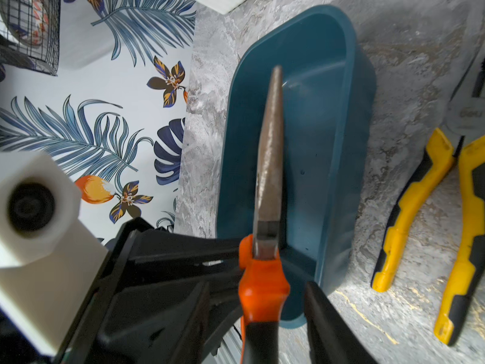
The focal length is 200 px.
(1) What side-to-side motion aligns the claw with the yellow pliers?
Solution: 12.5 centimeters right
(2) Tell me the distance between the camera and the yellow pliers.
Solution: 12.3 centimeters
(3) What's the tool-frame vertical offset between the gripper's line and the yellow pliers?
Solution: 5.3 centimeters up
